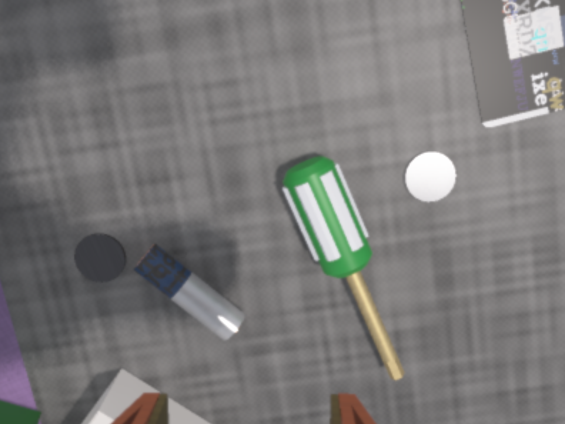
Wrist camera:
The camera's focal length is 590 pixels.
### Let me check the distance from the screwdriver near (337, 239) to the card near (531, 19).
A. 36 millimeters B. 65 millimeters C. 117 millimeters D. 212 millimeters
C. 117 millimeters

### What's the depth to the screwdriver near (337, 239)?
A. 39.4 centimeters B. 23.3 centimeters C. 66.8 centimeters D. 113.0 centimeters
B. 23.3 centimeters

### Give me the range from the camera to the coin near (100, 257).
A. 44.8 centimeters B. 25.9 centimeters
B. 25.9 centimeters

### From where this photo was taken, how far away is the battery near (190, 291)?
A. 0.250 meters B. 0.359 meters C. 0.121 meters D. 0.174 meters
A. 0.250 meters

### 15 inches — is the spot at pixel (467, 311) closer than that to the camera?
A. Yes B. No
A. Yes

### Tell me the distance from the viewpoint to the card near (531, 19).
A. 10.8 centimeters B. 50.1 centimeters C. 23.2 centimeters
C. 23.2 centimeters

